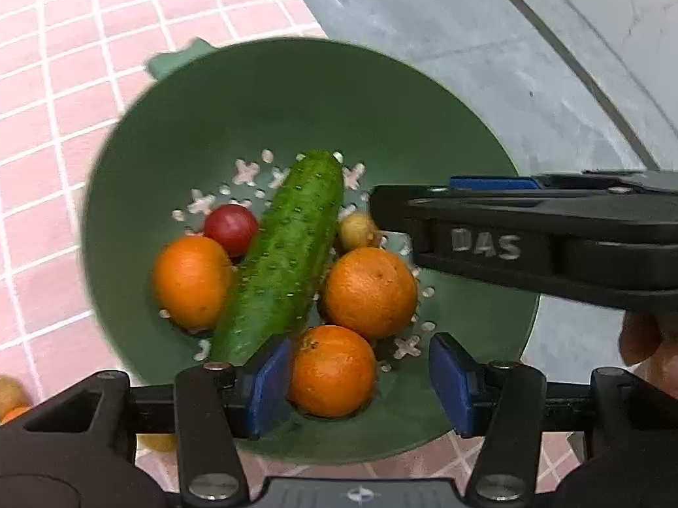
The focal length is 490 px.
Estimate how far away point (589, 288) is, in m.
0.097
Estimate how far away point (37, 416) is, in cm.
7.0
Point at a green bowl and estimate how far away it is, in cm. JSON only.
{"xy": [271, 100], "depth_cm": 25.5}
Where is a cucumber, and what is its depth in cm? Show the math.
Pixel: (282, 268)
Edge pixels: (249, 248), (322, 276)
Apparent size = sqrt((322 - 249)**2 + (276 - 248)**2) = 78 px
True size ~ 3.6 cm
Distance from the camera = focal length * true size / apparent size = 490 * 3.6 / 78 = 22.6 cm
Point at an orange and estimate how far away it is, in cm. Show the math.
Pixel: (369, 289)
Edge pixels: (330, 272), (413, 311)
Apparent size = sqrt((413 - 330)**2 + (311 - 272)**2) = 92 px
True size ~ 4.5 cm
Distance from the camera = focal length * true size / apparent size = 490 * 4.5 / 92 = 24.0 cm
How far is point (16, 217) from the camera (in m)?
0.235
